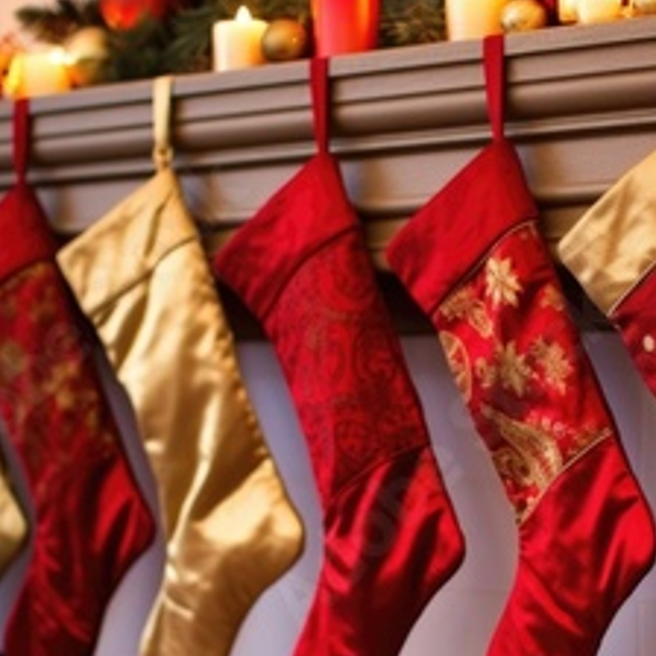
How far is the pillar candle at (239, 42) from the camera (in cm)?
153.2
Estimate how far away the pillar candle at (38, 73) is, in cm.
169.1
